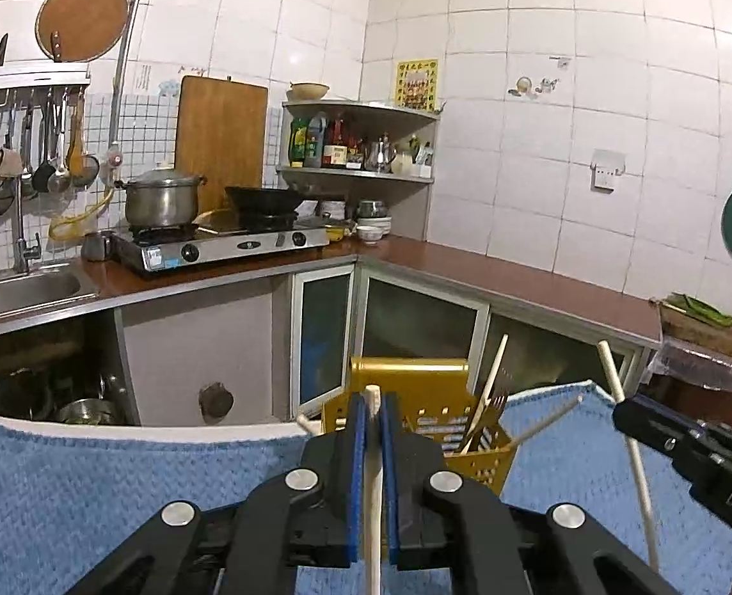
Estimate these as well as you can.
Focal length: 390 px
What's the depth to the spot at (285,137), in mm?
1764 mm from the camera.
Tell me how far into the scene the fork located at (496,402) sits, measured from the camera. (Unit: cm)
Looks like 32.3 cm.
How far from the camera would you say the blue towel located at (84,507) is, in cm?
Maybe 27.8 cm.
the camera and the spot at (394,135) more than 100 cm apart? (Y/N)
Y
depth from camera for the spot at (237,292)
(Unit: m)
About 1.192 m from the camera.
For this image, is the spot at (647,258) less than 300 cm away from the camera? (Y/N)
Y
